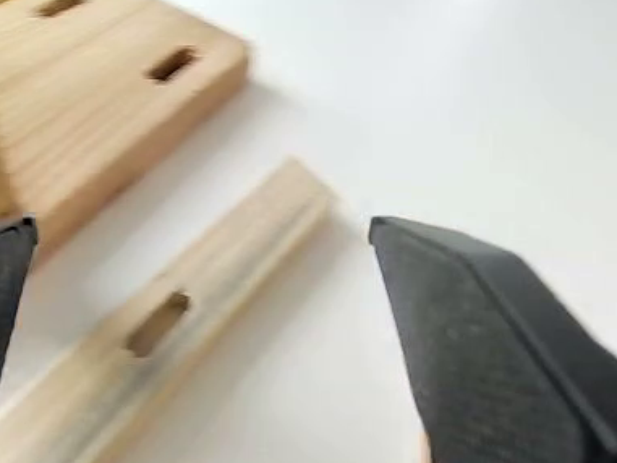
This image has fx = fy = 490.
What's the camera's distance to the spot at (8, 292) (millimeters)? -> around 83 mm
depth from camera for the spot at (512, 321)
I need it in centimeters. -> around 6.5 cm
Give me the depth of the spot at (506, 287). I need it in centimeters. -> around 6.9 cm
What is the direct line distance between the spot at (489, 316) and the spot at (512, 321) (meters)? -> around 0.003 m
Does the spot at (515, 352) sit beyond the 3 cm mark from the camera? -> yep
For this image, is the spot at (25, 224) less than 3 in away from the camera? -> nope
